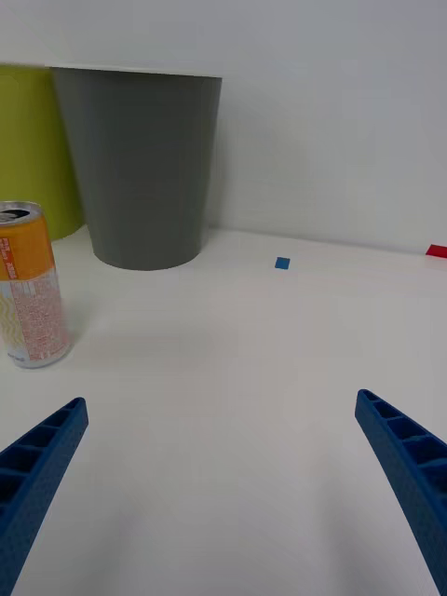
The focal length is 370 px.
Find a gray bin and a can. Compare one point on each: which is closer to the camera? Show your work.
Gray bin: at (142, 162), depth ≈ 40.2 cm
Can: at (32, 315), depth ≈ 28.6 cm
Depths: 28.6 < 40.2
Closer to the camera: can
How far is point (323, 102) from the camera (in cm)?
49.3
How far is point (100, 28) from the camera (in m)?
0.501
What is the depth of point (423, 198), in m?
0.533
